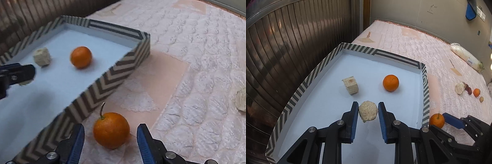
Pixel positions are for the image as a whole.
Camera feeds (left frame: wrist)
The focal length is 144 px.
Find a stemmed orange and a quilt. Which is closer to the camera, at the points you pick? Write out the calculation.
Stemmed orange: at (111, 130), depth ≈ 11.3 cm
Quilt: at (200, 47), depth ≈ 20.4 cm
Comparison: 11.3 < 20.4
Closer: stemmed orange
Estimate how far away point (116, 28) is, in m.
0.21
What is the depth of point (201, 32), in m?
0.23
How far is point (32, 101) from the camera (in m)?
0.18
